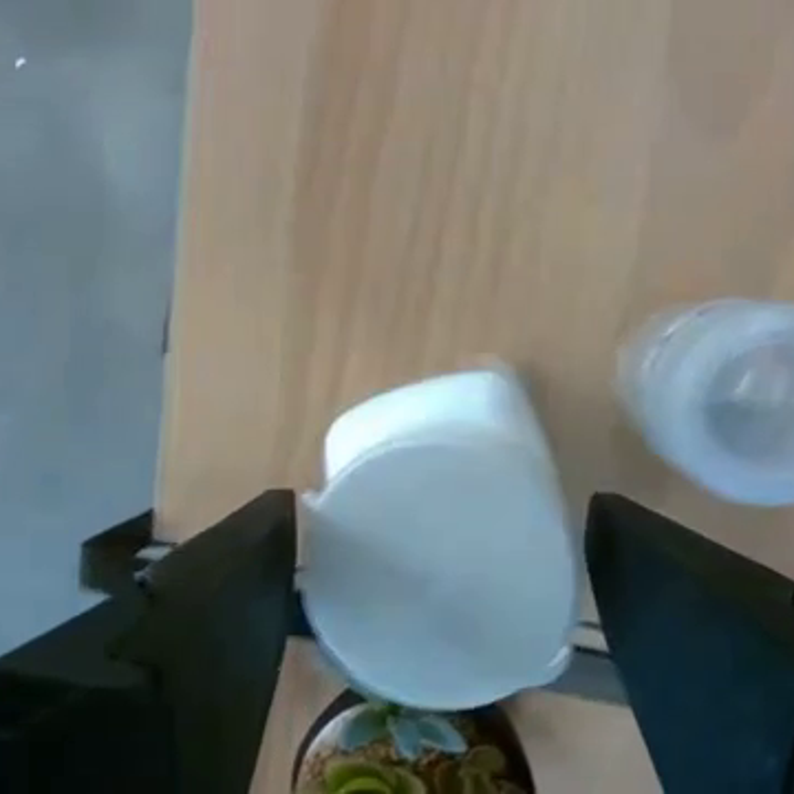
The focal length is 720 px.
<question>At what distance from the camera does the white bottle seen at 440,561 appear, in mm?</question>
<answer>94 mm.</answer>
